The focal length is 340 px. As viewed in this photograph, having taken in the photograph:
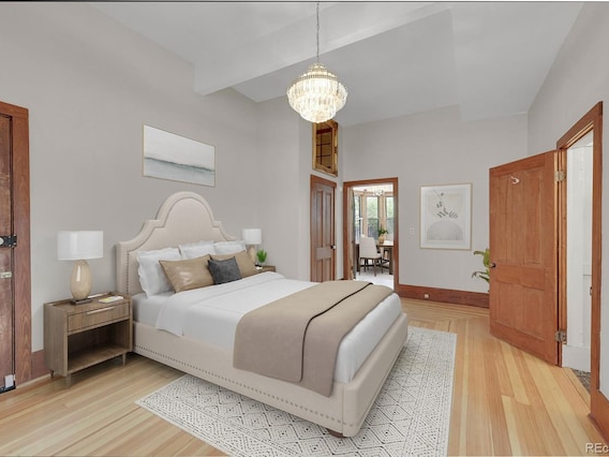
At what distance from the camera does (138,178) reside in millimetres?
3455

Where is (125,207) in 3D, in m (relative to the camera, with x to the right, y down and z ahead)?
(-1.74, -0.21, 3.34)

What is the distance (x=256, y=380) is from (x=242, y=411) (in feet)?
0.81

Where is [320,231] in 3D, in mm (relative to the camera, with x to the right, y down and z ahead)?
(251, 41, 5351)

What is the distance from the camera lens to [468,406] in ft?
7.63

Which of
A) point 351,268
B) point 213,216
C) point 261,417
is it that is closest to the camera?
point 261,417

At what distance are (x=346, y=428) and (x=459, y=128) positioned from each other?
178 inches

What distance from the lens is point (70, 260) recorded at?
2.72 m

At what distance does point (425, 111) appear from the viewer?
5227mm

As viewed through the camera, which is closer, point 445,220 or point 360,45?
point 360,45

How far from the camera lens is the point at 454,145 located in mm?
5027

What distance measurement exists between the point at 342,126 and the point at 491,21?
11.5ft

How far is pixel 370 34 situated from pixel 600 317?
269cm

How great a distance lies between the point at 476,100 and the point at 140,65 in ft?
12.6

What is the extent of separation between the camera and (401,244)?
18.0ft

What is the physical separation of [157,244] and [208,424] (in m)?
1.97

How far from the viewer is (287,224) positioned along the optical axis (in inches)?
192

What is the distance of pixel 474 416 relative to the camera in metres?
2.21

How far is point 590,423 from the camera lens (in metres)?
2.12

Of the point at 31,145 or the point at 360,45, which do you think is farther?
the point at 360,45

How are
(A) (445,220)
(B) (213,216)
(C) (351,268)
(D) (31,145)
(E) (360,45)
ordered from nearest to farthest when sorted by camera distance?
(D) (31,145) → (E) (360,45) → (B) (213,216) → (A) (445,220) → (C) (351,268)

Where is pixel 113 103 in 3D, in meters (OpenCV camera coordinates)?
(-1.78, -1.17, 3.19)

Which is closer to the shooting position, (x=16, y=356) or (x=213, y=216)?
(x=16, y=356)
